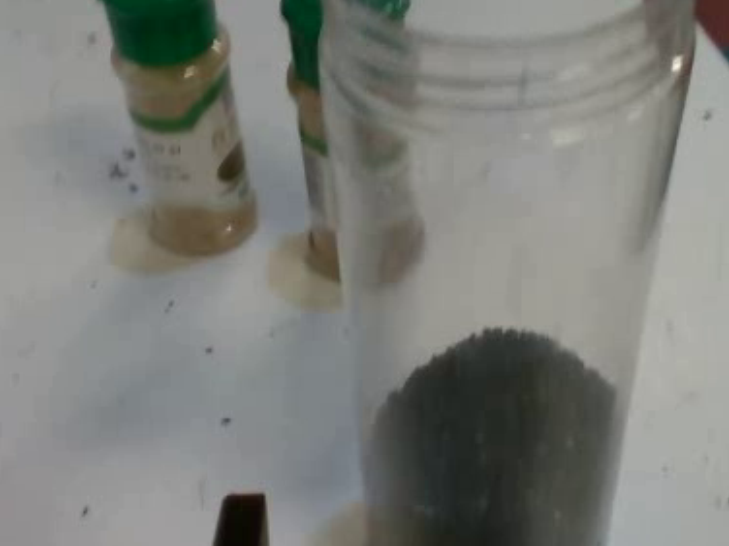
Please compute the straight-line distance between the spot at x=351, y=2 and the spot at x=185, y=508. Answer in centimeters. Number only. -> 19.4
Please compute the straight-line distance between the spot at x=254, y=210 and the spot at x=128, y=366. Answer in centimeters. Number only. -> 7.7
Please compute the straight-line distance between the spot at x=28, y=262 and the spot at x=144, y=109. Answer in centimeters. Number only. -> 8.5
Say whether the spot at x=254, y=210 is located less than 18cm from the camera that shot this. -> No
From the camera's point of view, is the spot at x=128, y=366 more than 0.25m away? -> Yes
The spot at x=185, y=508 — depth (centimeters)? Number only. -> 34.1
